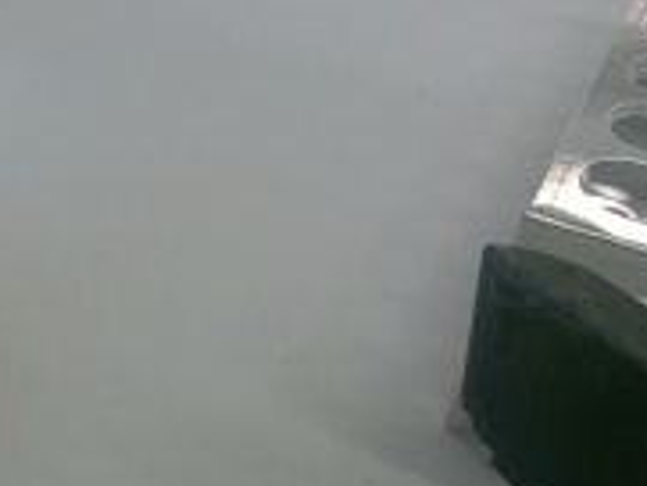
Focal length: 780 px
Question: What's the camera depth reading for the surface at (334, 41)? Reply in plain English.
Answer: In this image, the depth of the surface at (334, 41) is roughly 35.5 centimeters.

Question: Say how far the surface at (334, 41) is from the surface at (241, 73). Reply in plain English.
Answer: As the crow flies, the surface at (334, 41) to the surface at (241, 73) is 4.8 centimeters.

Question: Which lies at the greater depth: the surface at (627, 41) or the surface at (80, 234)? Reply in plain English.
Answer: Out of the surface at (627, 41) and the surface at (80, 234), the one further from the camera is the surface at (80, 234).

Question: Of the surface at (337, 348) and the surface at (241, 73), which one is farther from the camera? Reply in plain English.
Answer: Between the surface at (241, 73) and the surface at (337, 348), the more distant from the lens is the surface at (241, 73).

Question: What depth does the camera see the surface at (298, 266) at? Reply in plain English.
Answer: The range from the camera to the surface at (298, 266) is 25.0 centimeters.

